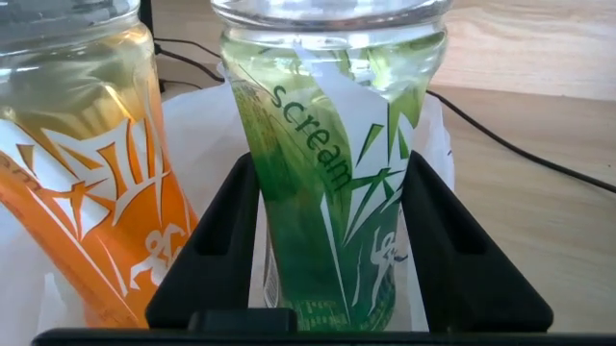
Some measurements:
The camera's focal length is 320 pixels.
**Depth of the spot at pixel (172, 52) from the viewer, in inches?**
22.2 inches.

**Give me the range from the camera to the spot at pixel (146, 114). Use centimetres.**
11.0 centimetres.

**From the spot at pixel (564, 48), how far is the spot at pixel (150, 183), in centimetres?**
45.3 centimetres.

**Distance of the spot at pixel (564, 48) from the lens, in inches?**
14.2 inches.

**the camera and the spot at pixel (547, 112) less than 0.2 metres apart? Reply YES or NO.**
NO.

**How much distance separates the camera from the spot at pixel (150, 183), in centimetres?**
11.8 centimetres.

